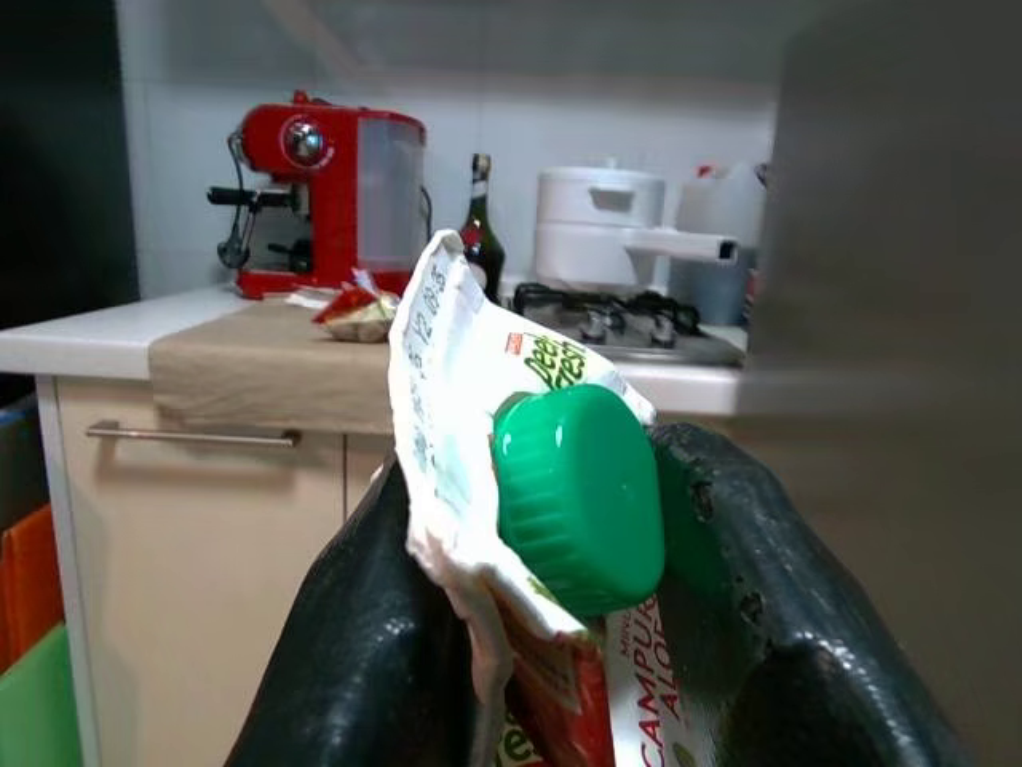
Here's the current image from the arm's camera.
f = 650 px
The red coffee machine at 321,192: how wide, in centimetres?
33.0 cm

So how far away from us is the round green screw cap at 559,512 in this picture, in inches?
2.8 in

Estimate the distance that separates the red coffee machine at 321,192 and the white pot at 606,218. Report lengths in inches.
15.6 in

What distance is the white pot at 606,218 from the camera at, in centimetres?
88.2 cm

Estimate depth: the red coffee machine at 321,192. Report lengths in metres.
0.899 m

